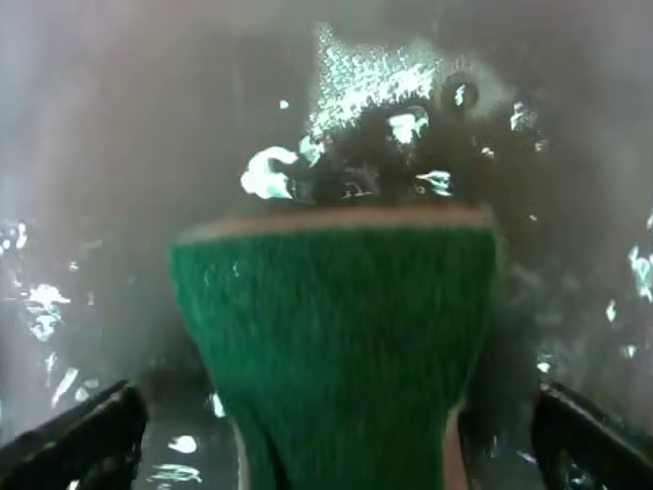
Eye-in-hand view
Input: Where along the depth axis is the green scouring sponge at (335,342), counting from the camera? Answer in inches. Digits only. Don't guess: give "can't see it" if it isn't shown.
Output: 3.5
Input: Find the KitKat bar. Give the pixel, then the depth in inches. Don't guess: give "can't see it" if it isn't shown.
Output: can't see it
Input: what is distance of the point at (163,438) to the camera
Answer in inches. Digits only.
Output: 4.2
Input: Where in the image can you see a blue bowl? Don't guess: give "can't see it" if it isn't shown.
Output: can't see it
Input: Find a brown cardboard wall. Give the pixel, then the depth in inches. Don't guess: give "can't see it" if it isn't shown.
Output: can't see it
